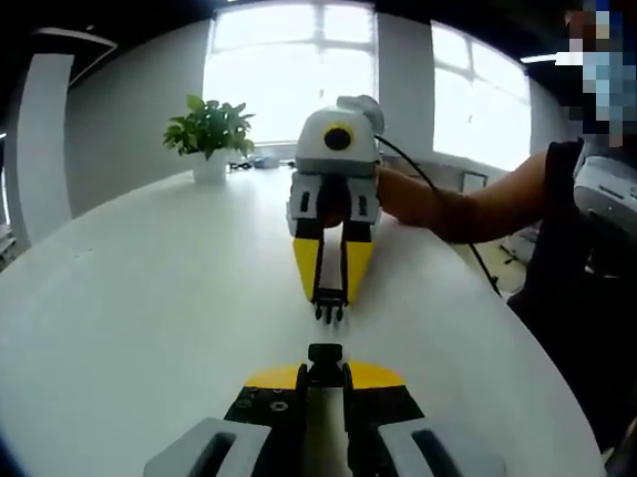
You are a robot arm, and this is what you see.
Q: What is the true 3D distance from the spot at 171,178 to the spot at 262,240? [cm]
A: 119.0 centimeters
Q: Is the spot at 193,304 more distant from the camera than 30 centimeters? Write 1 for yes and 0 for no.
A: 0
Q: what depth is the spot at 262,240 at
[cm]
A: 30.6 centimeters
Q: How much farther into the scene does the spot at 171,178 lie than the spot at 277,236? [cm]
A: 81.6 centimeters
